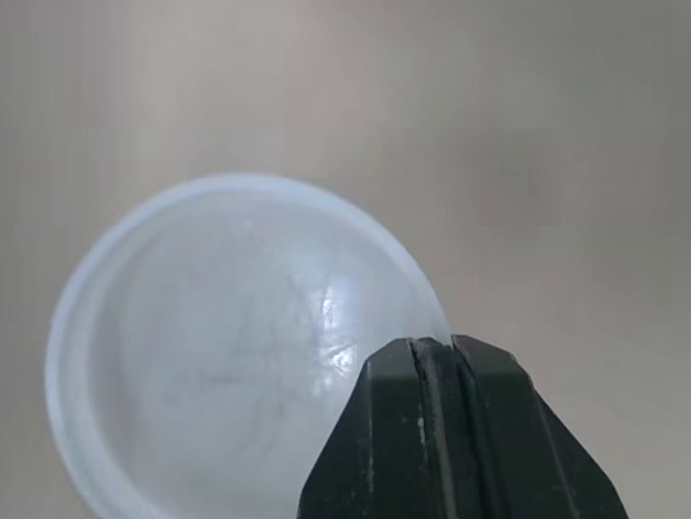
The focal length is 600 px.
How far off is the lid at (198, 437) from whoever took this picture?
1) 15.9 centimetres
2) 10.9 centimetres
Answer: 2)
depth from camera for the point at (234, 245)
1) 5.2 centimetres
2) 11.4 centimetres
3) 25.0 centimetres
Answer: 2)
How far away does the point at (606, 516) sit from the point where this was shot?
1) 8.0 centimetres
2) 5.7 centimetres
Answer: 2)
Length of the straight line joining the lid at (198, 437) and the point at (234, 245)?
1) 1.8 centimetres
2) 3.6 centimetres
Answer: 2)
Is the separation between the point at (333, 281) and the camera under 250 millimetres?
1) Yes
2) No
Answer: 1)
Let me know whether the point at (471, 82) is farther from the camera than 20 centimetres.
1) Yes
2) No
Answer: 2)
